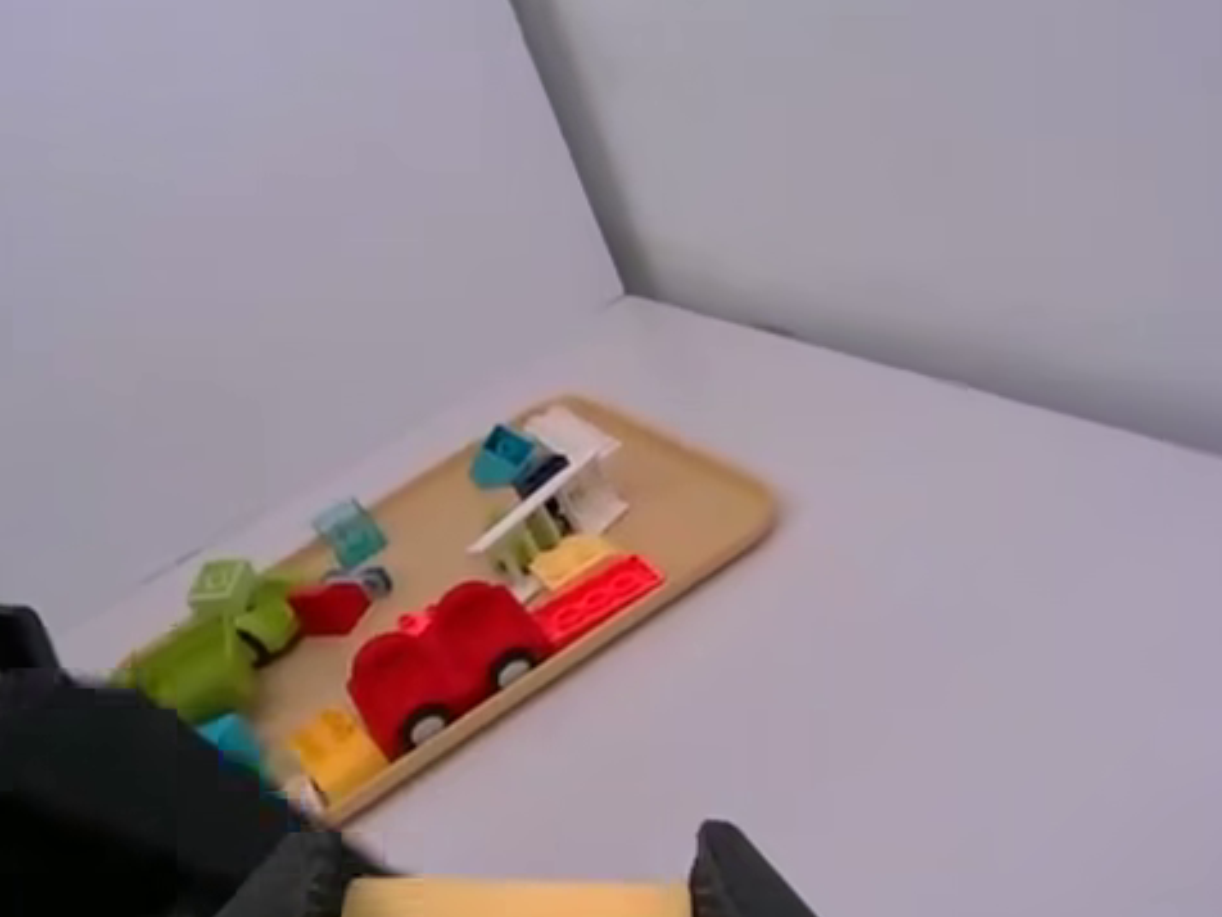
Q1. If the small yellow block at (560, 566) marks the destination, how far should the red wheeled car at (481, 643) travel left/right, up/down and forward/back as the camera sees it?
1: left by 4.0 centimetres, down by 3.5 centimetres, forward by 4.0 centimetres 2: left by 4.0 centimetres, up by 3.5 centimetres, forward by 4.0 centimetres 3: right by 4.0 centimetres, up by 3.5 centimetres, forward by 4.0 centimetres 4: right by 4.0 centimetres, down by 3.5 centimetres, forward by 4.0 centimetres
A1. 3

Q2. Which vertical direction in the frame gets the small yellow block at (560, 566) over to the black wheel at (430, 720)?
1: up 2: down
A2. 2

